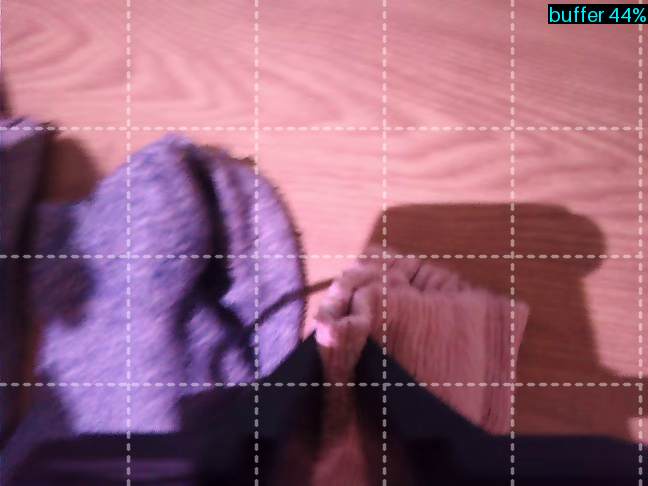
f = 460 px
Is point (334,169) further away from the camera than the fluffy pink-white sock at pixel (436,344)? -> Yep.
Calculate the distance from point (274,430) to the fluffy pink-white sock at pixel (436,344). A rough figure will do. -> 8 centimeters.
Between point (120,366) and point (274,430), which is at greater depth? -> Point (120,366).
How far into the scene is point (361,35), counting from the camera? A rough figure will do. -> 22 centimeters.
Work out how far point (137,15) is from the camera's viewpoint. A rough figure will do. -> 23 centimeters.
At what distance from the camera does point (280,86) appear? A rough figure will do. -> 22 centimeters.
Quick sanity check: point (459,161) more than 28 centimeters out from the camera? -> Nope.
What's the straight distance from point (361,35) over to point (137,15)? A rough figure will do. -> 11 centimeters.
